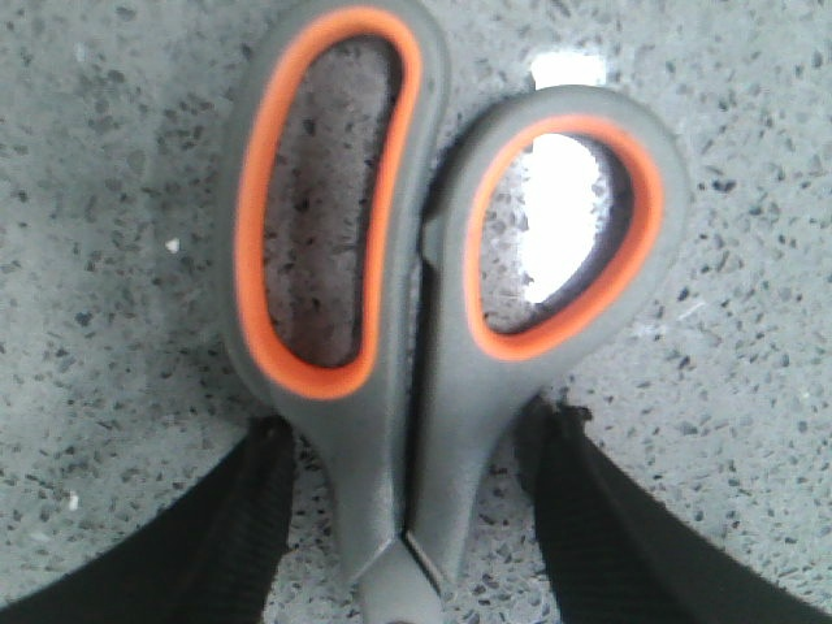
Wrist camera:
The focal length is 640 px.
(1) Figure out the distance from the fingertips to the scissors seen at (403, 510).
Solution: 0.4in.
